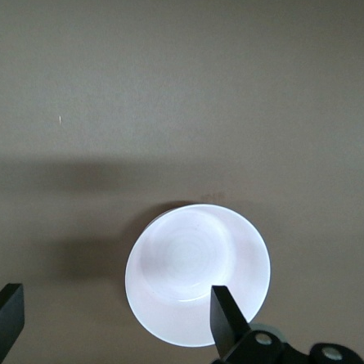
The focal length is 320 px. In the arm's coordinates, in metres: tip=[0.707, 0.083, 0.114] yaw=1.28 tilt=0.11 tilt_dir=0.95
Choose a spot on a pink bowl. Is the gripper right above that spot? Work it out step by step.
Pink bowl: at (197, 275)
Where the gripper would land: (113, 223)
Offset right in the picture ≈ 0.078 m
Offset up in the picture ≈ -0.054 m
Picture right, in the arm's axes = (cos(yaw), sin(yaw)) = (cos(1.28), sin(1.28)) = (0.287, 0.958)
Picture up, in the arm's axes = (-sin(yaw), cos(yaw)) = (-0.958, 0.287)
Move = offset right × picture right + offset up × picture up = 0.078 × (0.287, 0.958) + (-0.054) × (-0.958, 0.287) = (0.074, 0.059) m
Target = tip + move = (0.707, 0.083) + (0.074, 0.059) = (0.781, 0.142) m
Distance to move = √(0.074² + 0.059²) = 0.095 m
Lined up (within 0.02 m)? 0.095 ≥ 0.02, so no
